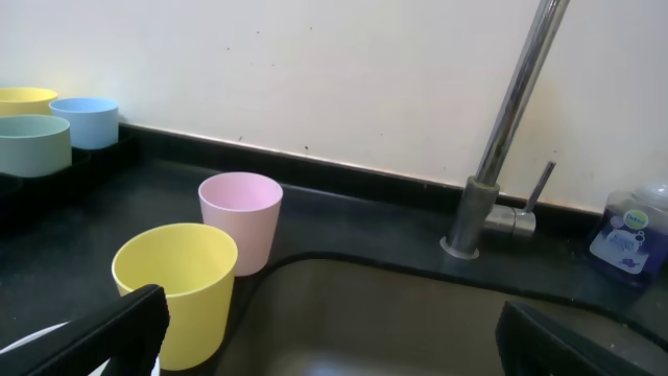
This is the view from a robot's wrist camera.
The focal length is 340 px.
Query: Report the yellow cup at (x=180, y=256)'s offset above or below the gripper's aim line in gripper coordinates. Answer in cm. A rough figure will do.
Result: down: 9
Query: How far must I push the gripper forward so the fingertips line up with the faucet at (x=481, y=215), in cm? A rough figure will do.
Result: 27
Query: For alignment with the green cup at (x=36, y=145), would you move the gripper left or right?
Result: left
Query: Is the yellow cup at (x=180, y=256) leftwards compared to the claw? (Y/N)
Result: Y
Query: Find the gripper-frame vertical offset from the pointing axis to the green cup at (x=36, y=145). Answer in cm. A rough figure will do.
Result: down: 5
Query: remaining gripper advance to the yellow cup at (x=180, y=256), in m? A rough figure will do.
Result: 0.14
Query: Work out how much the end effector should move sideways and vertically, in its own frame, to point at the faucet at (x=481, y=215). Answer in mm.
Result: right: 167, down: 135
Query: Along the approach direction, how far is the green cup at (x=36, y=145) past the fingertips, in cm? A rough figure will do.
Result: 26
